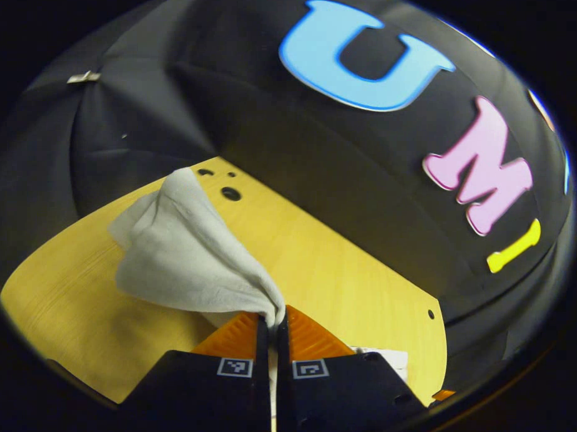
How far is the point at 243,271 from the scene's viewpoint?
136 millimetres

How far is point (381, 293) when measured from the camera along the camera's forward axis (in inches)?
17.90

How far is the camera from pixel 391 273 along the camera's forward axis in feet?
1.85

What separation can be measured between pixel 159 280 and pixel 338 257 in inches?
16.71

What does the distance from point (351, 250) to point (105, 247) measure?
0.56 m

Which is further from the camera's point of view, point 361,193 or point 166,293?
point 361,193

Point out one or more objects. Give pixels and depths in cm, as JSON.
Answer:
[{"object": "cuffs", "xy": [183, 253], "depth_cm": 13.1}]

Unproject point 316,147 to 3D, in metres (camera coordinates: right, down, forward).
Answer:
(0.061, -0.167, 0.402)

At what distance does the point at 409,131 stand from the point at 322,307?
1.339 ft

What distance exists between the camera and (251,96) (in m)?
0.35

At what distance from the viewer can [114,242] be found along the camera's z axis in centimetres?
20.6

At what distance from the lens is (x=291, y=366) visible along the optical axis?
0.06 meters

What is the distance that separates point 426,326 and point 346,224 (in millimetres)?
501

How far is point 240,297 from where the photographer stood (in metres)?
0.12

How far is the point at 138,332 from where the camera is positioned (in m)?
0.14

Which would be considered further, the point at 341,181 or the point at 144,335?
the point at 341,181

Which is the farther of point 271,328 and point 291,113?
point 291,113

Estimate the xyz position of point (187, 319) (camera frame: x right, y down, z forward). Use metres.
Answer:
(-0.125, 0.149, 0.196)
